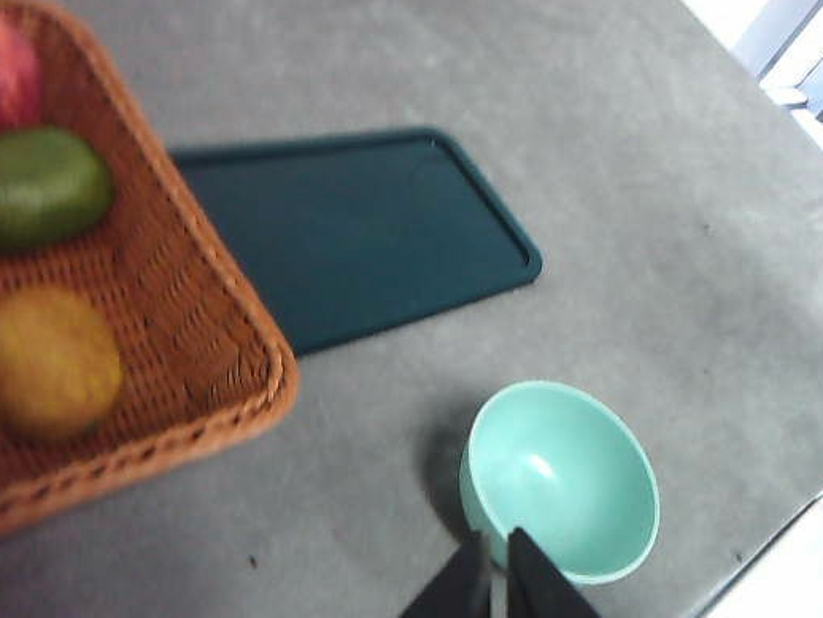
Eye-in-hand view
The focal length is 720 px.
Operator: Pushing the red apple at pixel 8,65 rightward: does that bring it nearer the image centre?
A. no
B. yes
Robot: B
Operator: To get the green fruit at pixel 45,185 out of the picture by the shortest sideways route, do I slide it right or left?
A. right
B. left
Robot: B
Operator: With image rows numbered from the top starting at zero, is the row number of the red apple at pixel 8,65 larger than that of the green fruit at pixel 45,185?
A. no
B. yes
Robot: A
